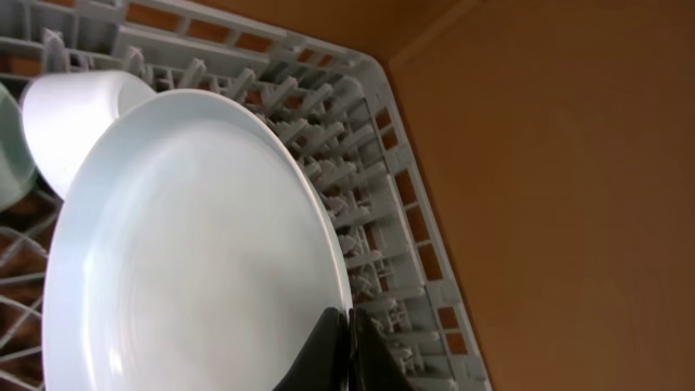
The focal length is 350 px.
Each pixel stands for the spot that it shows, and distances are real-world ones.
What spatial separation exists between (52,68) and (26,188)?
0.12m

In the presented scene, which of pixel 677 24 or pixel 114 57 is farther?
pixel 677 24

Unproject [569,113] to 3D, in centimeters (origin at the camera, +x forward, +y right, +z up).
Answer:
(47.3, 30.5, 10.9)

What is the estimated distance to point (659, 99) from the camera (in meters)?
0.40

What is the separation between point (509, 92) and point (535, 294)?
29.9 centimetres

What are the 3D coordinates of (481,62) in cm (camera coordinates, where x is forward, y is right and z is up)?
(56.7, 22.2, 21.3)

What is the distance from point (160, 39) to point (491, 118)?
0.46 meters

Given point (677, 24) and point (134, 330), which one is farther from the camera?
point (677, 24)

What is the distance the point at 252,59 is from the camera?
1.358ft

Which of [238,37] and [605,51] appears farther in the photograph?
[605,51]

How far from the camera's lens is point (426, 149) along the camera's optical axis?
640 mm

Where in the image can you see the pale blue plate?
(186, 250)

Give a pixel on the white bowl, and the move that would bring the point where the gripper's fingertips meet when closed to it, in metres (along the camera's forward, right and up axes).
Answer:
(76,109), offset (0.125, -0.169, 0.089)

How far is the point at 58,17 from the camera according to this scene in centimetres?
29.3

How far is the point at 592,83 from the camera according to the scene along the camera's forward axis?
45.4 centimetres

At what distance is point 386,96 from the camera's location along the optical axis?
495 millimetres

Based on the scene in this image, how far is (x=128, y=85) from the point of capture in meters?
0.25

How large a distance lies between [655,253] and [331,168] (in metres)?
0.40

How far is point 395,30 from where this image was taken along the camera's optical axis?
647mm
